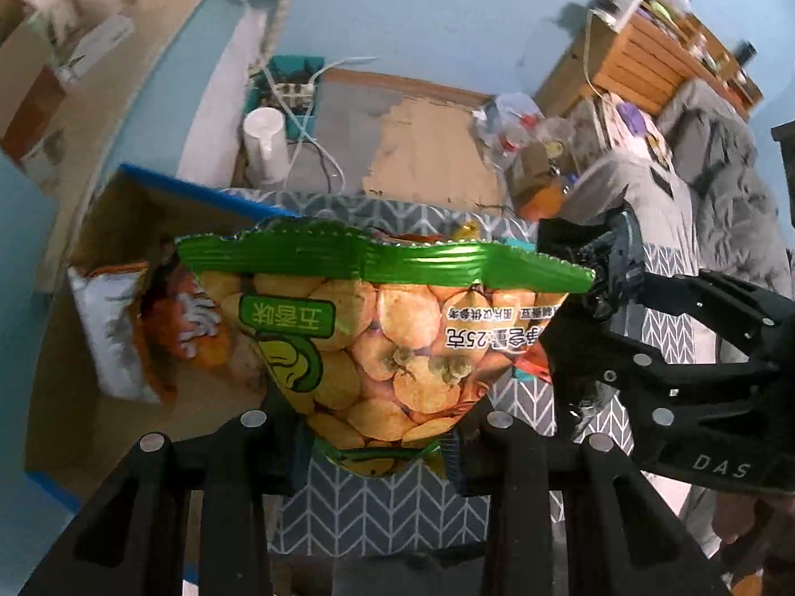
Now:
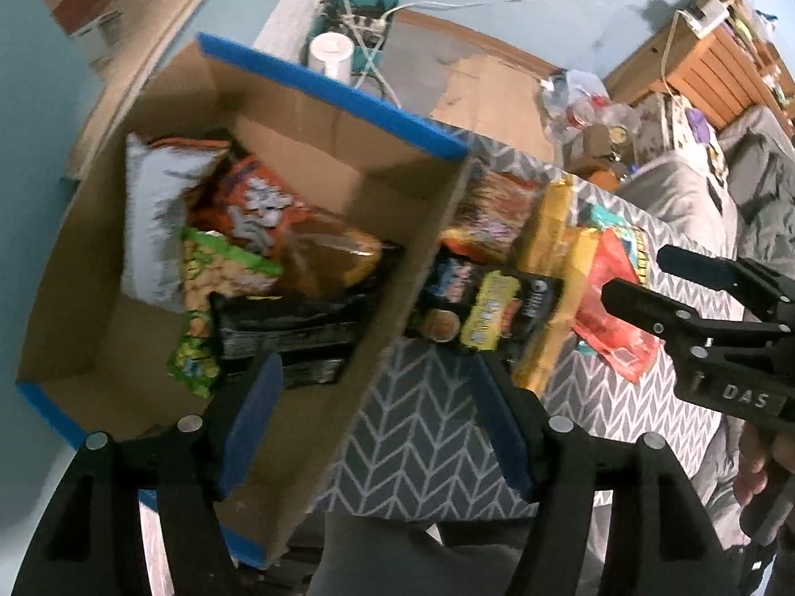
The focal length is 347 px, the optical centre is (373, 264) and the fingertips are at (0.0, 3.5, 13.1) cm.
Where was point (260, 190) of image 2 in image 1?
[191, 298]
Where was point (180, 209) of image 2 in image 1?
[126, 324]
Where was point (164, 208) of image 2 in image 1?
[112, 327]
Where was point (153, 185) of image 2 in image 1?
[98, 310]
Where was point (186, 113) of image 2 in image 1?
[116, 239]
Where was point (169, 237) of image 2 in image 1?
[125, 347]
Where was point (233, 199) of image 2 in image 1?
[170, 305]
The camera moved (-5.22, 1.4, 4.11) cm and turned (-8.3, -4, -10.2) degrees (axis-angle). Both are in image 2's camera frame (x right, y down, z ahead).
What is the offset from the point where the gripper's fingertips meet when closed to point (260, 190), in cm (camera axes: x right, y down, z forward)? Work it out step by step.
Match in image 1: (191, 298)
Lens distortion: too large to triangulate
Depth ≈ 21.5 cm
Right of the camera ≈ -7.4 cm
Down from the camera ≈ -4.8 cm
Offset = (right, down, depth) − fingertips = (-7.4, -4.8, 21.5) − (0.0, 3.5, 13.1) = (-7.4, -8.3, 8.4) cm
Between the fingers? no
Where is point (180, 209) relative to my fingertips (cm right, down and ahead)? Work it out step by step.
Match in image 1: (126, 324)
Lens distortion: too large to triangulate
Depth ≈ 20.2 cm
Right of the camera ≈ -12.8 cm
Down from the camera ≈ -3.6 cm
Offset = (right, down, depth) − fingertips = (-12.8, -3.6, 20.2) − (0.0, 3.5, 13.1) = (-12.8, -7.1, 7.1) cm
Between the fingers? no
